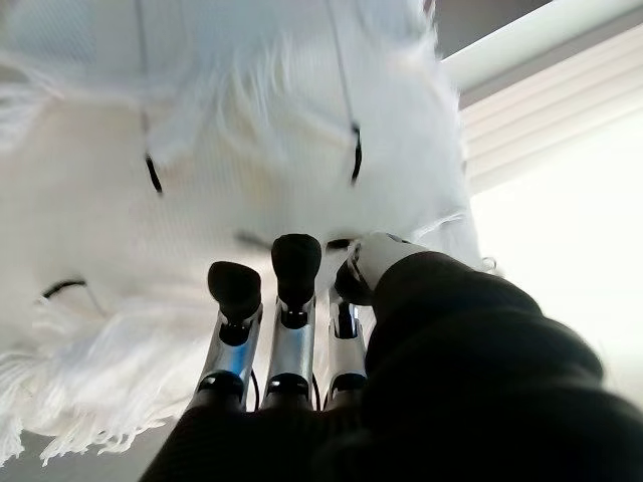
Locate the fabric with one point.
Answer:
(202,152)

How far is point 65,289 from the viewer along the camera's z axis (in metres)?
0.14
